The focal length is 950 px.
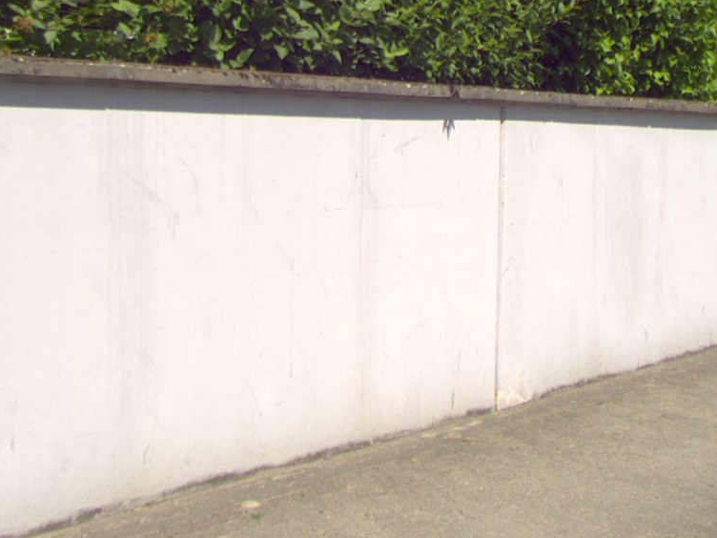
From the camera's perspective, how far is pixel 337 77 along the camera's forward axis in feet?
12.8

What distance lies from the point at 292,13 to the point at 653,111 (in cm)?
259

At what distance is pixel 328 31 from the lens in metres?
4.23

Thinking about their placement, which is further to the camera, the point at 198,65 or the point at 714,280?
the point at 714,280

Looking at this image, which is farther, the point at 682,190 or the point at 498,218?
the point at 682,190

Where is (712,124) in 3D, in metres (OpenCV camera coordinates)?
(2.28, -0.90, 6.12)

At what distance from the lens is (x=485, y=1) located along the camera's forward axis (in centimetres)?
508

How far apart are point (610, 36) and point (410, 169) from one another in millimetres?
2527

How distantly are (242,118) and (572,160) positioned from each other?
2.16 metres

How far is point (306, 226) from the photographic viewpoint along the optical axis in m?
3.97

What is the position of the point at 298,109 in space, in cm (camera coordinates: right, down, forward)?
(-25, -64, 388)

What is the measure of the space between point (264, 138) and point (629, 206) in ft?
8.73

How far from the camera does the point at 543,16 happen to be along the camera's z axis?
557 centimetres

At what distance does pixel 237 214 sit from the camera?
3.74 meters

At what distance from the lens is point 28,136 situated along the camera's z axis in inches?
123

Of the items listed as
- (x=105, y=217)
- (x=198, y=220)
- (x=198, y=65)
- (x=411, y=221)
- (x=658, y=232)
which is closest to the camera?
(x=105, y=217)

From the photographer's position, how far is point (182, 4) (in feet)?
12.4

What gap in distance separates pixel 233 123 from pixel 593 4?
3175 millimetres

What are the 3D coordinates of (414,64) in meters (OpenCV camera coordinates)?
(0.27, -0.96, 4.56)

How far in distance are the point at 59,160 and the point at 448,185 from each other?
1952 millimetres

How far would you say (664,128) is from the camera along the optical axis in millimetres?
5730

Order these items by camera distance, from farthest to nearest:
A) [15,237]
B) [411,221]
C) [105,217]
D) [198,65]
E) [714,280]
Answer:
1. [714,280]
2. [411,221]
3. [198,65]
4. [105,217]
5. [15,237]

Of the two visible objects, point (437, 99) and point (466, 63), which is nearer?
point (437, 99)
